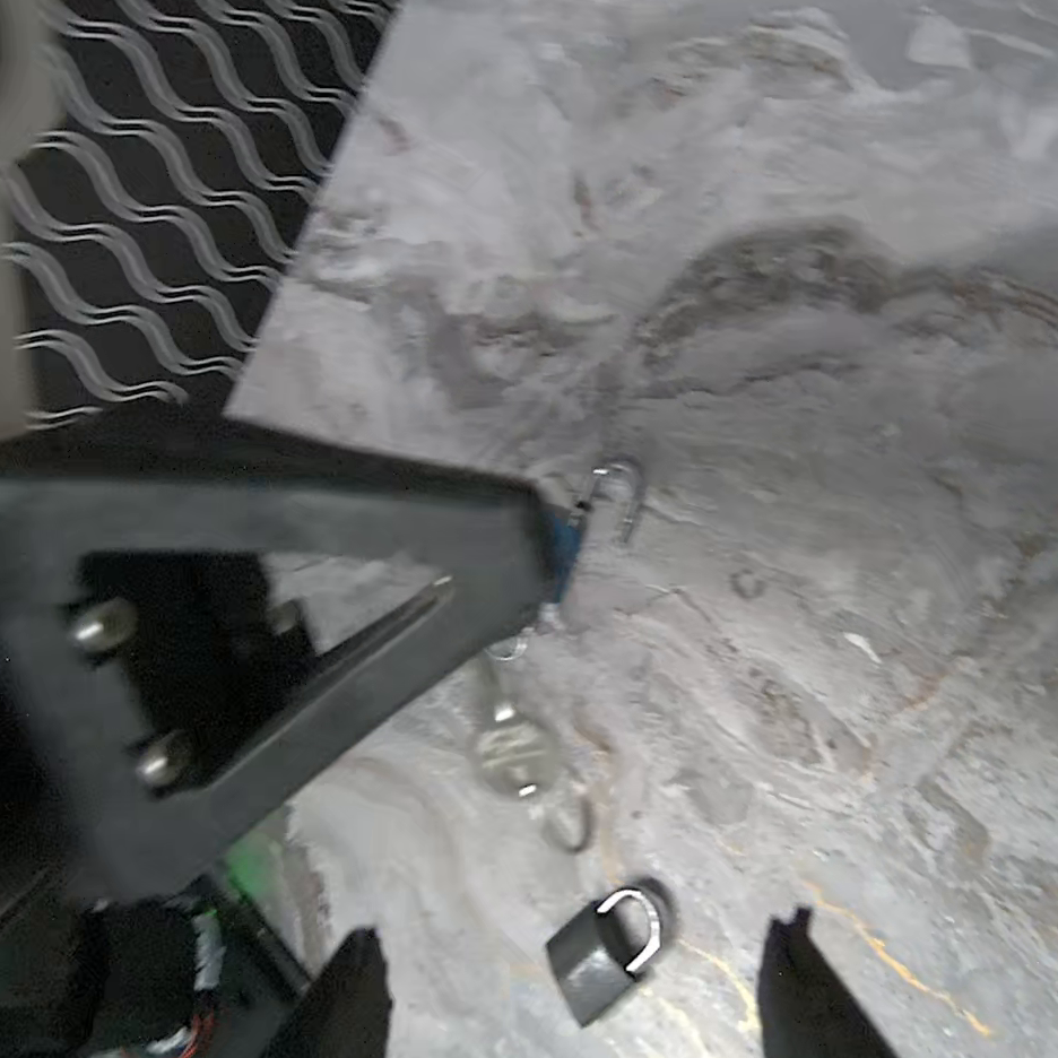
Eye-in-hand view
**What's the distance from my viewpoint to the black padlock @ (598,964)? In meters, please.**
0.286 meters

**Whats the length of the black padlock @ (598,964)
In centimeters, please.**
4.6 centimeters

